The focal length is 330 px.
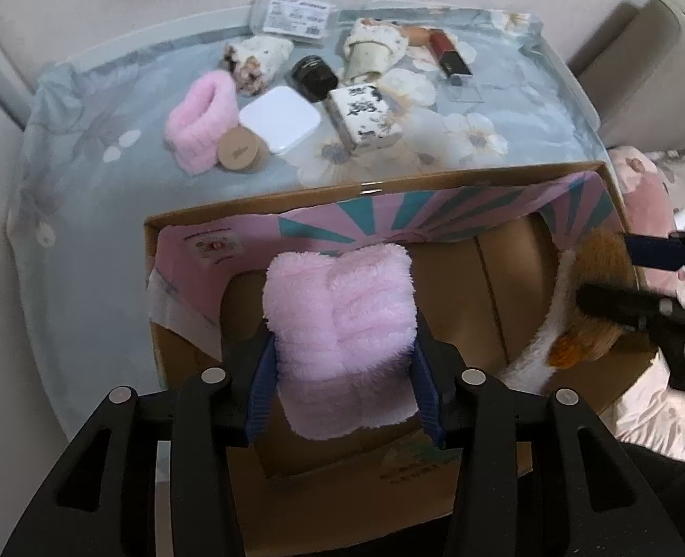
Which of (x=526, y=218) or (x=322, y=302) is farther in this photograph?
(x=526, y=218)

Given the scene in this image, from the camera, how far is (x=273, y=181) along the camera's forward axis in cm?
24.9

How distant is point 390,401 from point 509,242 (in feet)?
0.731

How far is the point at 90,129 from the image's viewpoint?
228 millimetres

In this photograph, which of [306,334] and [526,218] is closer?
[306,334]

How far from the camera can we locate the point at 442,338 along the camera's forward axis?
9.47 inches

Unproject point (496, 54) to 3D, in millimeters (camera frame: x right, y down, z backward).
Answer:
(211, -297, -323)

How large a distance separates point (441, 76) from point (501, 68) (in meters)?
0.105

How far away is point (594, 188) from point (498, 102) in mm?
181

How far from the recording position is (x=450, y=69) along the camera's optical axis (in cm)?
29.0

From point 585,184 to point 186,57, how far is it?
15.84 inches

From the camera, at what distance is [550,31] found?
31.5 cm

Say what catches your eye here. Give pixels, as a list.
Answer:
- pink fluffy band (340, 317)

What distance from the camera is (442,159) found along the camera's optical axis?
27.6cm

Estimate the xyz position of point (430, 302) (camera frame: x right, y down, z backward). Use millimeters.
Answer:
(68, 19, -245)

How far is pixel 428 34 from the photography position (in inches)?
11.59

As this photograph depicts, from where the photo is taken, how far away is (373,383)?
0.107 meters

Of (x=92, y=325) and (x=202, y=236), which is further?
(x=92, y=325)
